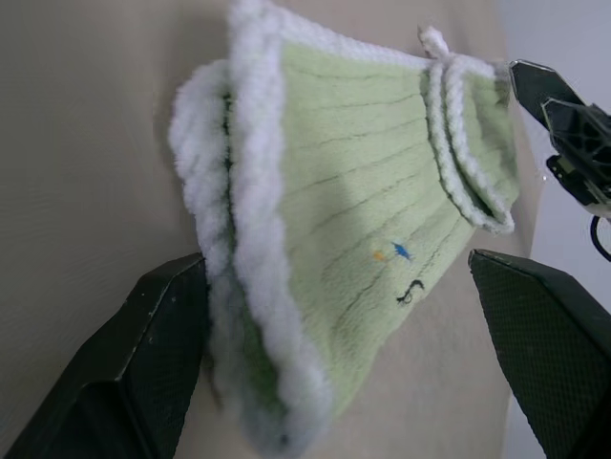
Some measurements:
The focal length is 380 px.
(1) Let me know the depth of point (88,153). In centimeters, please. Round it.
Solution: About 8 cm
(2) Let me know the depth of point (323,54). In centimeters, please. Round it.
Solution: About 12 cm
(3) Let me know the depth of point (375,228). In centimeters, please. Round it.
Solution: About 13 cm
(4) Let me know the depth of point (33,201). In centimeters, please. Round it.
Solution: About 7 cm
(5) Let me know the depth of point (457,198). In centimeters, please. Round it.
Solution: About 20 cm
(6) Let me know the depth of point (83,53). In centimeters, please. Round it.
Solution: About 9 cm
